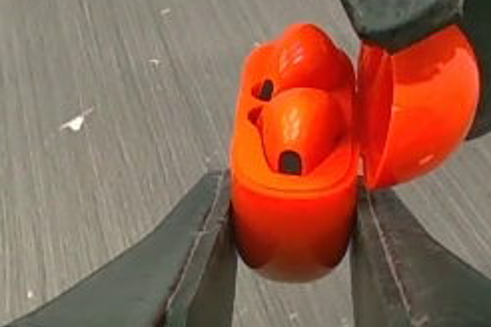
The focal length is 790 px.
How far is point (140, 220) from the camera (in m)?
0.37
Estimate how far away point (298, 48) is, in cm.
14.0
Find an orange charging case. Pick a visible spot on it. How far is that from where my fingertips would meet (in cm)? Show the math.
Where the fingertips would meet: pixel (293, 190), depth ≈ 14.9 cm
Orange charging case: pixel (322, 118), depth ≈ 12.4 cm
Ahead = object depth - fingertip depth = 12.4 - 14.9 = -2.5 cm
Right of the fingertips ≈ 0.5 cm
Down from the fingertips ≈ -1.4 cm
Total distance = √(ahead² + right² + down²) = √((-2.5)² + 0.5² + (-1.4)²) = 2.9 cm
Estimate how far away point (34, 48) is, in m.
0.47
